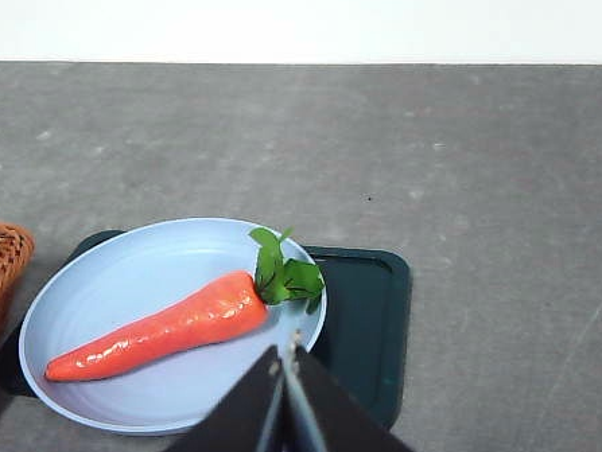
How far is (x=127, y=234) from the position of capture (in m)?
0.460

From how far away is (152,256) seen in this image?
1.511 feet

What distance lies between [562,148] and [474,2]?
22.0 centimetres

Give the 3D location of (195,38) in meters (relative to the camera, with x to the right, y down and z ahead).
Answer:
(-0.133, -0.238, 0.775)

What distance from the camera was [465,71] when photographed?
72.2 centimetres

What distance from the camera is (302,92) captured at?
71.0cm

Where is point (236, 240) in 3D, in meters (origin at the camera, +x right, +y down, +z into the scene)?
(-0.049, 0.011, 0.460)

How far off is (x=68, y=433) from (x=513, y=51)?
621mm

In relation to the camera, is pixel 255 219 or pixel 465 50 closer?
pixel 255 219

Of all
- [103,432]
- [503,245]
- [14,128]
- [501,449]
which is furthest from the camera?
[14,128]

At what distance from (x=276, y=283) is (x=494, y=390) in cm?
14.9

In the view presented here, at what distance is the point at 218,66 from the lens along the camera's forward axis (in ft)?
2.569

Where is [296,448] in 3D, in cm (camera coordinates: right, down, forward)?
(-0.1, 3.9, 10.5)

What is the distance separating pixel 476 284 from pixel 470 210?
0.296ft

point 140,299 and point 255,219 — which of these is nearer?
point 140,299

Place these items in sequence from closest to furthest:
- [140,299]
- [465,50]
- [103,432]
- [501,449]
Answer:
[501,449]
[103,432]
[140,299]
[465,50]

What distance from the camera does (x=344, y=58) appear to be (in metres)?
0.758

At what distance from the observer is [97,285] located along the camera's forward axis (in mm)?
439

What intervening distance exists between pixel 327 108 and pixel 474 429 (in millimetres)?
413

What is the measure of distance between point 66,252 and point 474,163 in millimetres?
369

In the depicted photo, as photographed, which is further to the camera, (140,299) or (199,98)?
(199,98)

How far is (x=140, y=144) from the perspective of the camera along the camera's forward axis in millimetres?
635

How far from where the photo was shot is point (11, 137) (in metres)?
0.663
